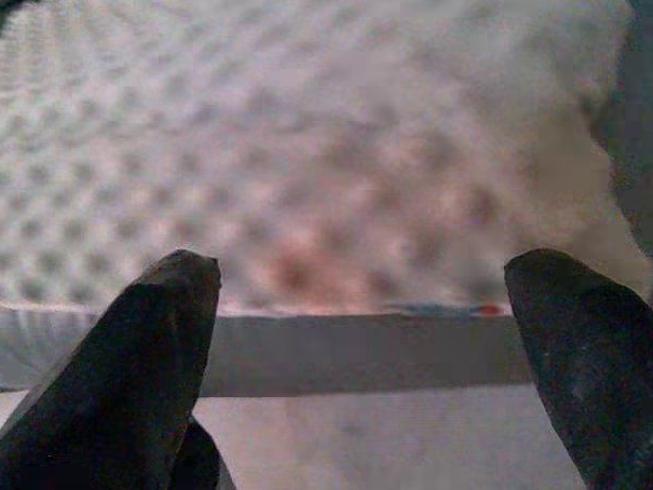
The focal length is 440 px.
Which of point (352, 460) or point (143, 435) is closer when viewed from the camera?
point (143, 435)

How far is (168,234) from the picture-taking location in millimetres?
140

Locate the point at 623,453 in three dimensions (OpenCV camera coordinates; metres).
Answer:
(0.043, 0.030, 0.062)

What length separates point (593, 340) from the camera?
0.067 meters

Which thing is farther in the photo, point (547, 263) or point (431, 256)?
point (431, 256)

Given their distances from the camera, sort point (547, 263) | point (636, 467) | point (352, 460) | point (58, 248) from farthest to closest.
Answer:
point (352, 460), point (58, 248), point (547, 263), point (636, 467)

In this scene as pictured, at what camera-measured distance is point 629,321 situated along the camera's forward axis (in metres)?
0.064

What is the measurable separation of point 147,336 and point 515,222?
0.086 m

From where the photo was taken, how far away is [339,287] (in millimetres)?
120

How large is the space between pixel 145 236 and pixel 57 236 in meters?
0.043

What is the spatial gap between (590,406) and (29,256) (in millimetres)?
183

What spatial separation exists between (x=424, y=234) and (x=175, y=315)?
0.066 meters

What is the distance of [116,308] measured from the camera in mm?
71

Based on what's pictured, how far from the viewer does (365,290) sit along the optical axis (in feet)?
0.389

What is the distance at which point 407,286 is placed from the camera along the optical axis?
4.53 inches

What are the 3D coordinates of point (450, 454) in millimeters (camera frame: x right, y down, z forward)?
(154, 260, 538)

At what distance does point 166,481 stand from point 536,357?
7.3 cm

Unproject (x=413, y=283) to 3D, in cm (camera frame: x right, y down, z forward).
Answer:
(2.3, 1.0, 11.4)

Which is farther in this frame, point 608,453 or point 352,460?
point 352,460

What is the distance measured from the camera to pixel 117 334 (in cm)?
6.4

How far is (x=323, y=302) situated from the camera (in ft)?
0.398

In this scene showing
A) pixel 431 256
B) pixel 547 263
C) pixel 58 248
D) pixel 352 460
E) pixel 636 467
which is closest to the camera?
pixel 636 467

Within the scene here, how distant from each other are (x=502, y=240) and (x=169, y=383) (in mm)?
81
